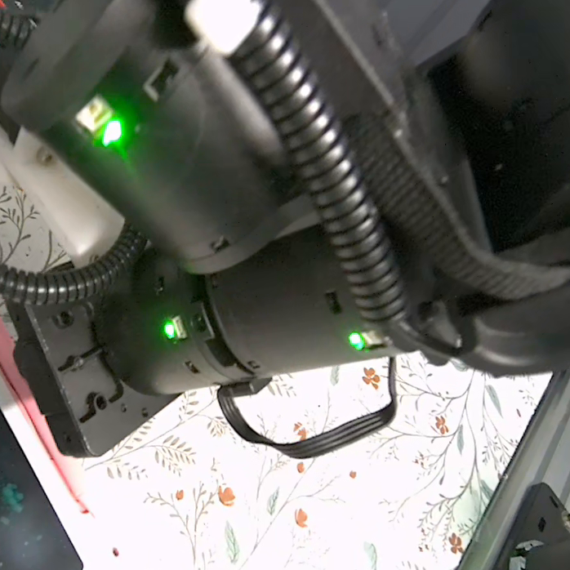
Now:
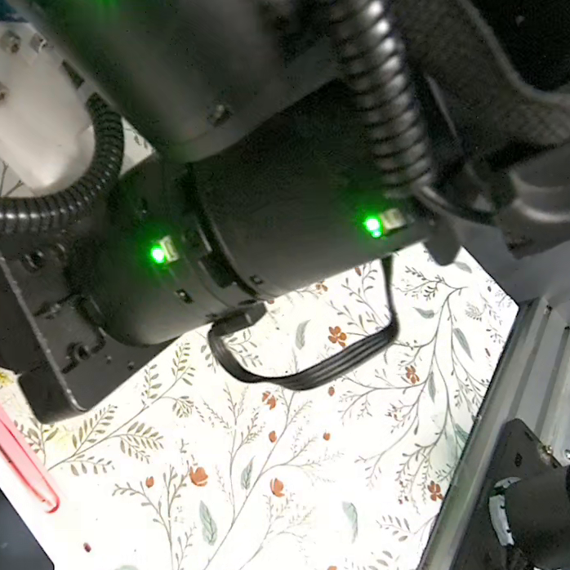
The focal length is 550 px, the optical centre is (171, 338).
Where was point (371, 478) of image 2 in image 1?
[393, 522]
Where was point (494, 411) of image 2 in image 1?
[521, 472]
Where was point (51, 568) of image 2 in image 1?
[79, 566]
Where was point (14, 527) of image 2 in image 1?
[49, 522]
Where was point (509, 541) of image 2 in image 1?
out of view
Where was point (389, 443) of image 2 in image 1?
[413, 490]
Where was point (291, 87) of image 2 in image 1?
moved
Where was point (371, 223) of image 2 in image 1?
moved
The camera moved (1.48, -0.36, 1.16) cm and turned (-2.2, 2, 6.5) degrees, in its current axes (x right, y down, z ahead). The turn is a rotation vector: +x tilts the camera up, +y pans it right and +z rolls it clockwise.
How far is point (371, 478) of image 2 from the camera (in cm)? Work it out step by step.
In image 1: (393, 522)
Lens distortion: small, but non-square pixels can throw off triangulation
Estimated depth ≈ 38.4 cm
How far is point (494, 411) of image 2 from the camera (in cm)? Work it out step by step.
In image 1: (521, 472)
Lens distortion: small, but non-square pixels can throw off triangulation
Estimated depth ≈ 48.4 cm
